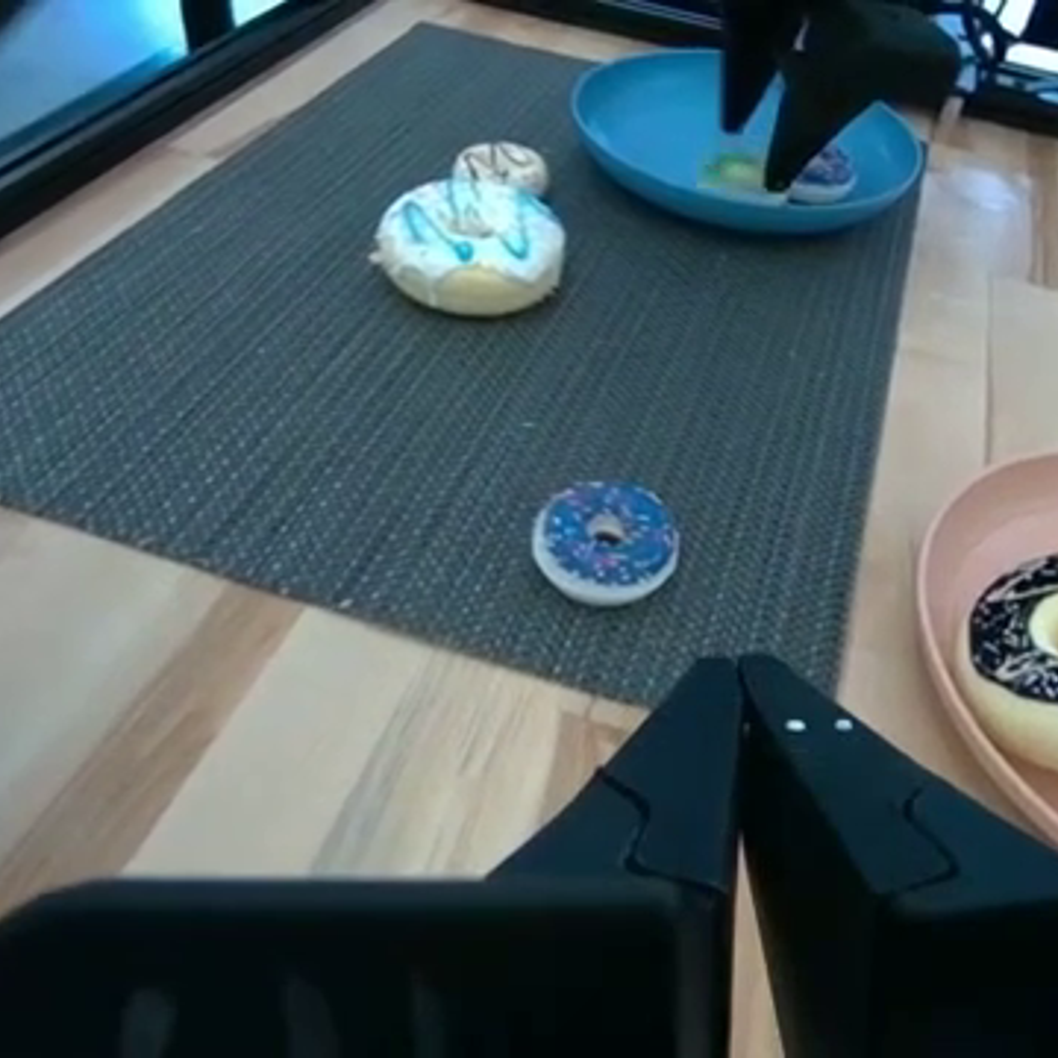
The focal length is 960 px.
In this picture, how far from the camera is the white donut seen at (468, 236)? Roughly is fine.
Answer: Approx. 0.42 meters
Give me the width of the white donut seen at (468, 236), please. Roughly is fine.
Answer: Approx. 0.08 meters
